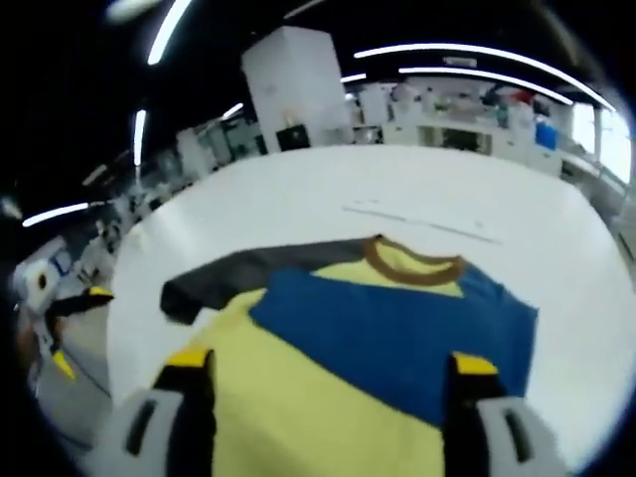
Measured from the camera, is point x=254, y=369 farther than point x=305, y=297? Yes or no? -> no
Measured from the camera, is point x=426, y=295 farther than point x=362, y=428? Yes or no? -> yes
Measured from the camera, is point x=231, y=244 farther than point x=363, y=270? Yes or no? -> yes
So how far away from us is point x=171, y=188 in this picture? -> 411.7 cm
